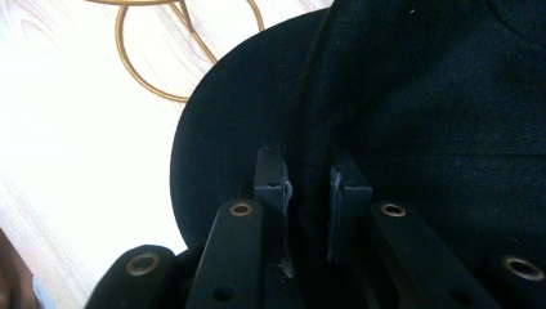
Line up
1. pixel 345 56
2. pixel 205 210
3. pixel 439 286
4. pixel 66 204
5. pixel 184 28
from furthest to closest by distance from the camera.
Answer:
pixel 184 28, pixel 66 204, pixel 205 210, pixel 345 56, pixel 439 286

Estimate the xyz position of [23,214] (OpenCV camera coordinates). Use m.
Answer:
(-0.246, 0.060, 0.275)

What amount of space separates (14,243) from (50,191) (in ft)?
0.19

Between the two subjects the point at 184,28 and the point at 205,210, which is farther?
the point at 184,28

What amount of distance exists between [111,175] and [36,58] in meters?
0.15

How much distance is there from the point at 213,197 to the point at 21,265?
0.31 m

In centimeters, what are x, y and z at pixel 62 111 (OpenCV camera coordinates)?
(-21.8, -4.4, 28.8)

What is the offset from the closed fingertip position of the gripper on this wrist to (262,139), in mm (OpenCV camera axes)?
(-14, -14, 39)

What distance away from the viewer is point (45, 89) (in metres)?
0.29

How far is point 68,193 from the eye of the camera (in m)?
0.28

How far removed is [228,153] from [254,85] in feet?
0.13

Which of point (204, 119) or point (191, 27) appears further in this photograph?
point (191, 27)

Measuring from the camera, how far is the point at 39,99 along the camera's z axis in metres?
0.29

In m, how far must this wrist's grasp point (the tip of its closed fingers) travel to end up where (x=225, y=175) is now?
0.05

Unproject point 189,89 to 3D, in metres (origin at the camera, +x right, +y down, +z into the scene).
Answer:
(-0.090, -0.071, 0.305)

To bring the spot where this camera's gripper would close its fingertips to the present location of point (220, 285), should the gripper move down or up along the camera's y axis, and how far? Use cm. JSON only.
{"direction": "down", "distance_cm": 1.7}

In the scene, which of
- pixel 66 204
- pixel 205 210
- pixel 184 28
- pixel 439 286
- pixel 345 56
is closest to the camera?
pixel 439 286

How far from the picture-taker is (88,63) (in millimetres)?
296

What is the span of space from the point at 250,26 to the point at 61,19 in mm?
203

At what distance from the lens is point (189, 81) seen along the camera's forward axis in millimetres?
306

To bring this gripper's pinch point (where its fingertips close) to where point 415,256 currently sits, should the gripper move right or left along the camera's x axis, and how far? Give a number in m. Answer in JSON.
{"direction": "right", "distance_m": 0.020}

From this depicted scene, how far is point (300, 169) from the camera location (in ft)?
0.31

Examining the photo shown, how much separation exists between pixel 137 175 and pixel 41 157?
9.6cm

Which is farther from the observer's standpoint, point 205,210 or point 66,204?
point 66,204

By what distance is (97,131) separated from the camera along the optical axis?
0.950 ft

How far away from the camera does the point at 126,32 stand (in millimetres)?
303

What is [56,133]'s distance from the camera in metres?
0.28
